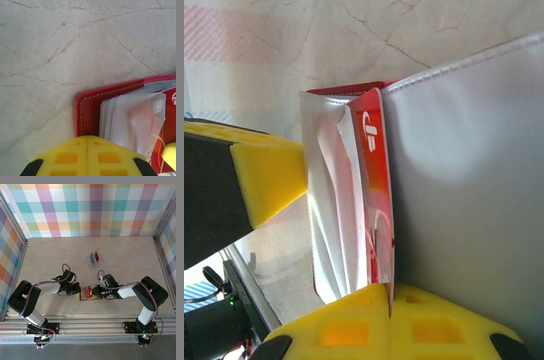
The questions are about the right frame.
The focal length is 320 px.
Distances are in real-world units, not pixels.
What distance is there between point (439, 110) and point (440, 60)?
0.017m

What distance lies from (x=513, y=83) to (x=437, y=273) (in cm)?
5.2

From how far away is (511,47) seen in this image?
0.064 meters

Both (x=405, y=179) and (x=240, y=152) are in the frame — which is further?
(x=240, y=152)

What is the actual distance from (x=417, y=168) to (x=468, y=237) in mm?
22

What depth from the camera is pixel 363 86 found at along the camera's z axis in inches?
4.48

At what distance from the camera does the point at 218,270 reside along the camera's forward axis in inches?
20.01

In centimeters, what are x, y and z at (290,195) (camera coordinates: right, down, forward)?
(-3.2, 0.7, 14.0)

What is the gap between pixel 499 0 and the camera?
0.220ft

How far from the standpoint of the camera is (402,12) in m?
0.092

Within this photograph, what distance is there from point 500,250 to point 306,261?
0.148 m

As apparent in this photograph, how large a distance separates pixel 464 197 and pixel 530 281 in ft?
0.075

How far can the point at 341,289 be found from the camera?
0.134 m

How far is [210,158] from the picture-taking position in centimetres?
12.2

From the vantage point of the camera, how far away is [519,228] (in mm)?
65

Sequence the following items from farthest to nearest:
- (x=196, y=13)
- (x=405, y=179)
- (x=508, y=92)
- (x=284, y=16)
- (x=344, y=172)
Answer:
(x=196, y=13) > (x=284, y=16) > (x=344, y=172) > (x=405, y=179) > (x=508, y=92)

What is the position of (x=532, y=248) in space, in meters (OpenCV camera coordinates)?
(0.035, 0.014, 0.064)

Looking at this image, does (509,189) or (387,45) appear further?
(387,45)

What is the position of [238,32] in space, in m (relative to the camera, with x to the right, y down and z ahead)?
(-0.091, -0.108, 0.236)

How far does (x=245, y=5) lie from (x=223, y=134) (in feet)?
0.400

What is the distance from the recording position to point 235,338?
0.368 m

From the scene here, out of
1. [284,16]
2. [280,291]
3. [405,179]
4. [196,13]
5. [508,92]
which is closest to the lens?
[508,92]
